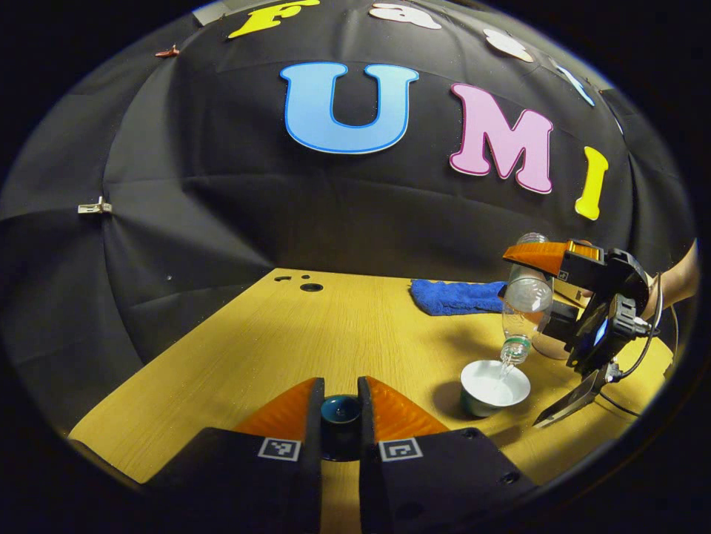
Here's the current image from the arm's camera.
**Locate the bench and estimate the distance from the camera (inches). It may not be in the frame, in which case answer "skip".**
(276,341), 12.4 inches

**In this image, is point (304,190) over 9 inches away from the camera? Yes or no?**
Yes

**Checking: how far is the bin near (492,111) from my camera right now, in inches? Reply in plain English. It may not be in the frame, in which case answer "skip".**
skip

